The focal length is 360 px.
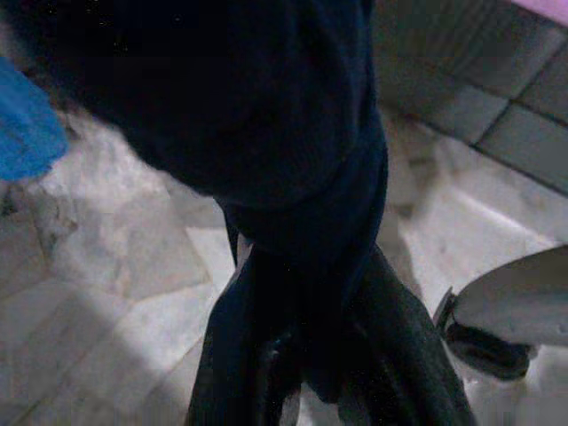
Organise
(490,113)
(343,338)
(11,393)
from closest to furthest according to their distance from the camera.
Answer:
(343,338), (11,393), (490,113)

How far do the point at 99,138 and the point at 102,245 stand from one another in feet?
1.032

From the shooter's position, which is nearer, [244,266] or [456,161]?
[244,266]

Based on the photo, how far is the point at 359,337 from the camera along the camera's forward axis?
6.0cm

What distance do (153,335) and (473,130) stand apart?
920mm

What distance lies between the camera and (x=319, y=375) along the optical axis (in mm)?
68

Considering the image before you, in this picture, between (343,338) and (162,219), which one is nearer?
(343,338)

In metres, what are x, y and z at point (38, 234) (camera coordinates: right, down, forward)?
(-0.594, 0.046, 0.847)

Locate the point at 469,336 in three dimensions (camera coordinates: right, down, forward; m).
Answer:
(0.221, 0.148, 0.436)

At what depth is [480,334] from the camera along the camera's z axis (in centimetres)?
42.5

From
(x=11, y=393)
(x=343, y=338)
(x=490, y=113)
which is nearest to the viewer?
(x=343, y=338)

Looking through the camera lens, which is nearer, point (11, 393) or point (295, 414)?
point (295, 414)

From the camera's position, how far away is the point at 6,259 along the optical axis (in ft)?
2.705

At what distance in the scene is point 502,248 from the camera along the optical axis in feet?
2.884

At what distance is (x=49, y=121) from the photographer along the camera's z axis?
802mm

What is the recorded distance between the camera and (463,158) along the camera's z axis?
3.275 feet

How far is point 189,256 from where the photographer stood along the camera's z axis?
2.714 feet

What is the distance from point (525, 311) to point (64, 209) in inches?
37.26

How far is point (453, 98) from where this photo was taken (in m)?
0.882

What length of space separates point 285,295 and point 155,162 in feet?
0.106

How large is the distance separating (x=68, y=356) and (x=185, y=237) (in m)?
0.336

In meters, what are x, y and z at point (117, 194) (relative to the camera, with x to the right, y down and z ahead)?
(-0.426, -0.051, 0.893)

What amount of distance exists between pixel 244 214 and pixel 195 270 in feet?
2.582
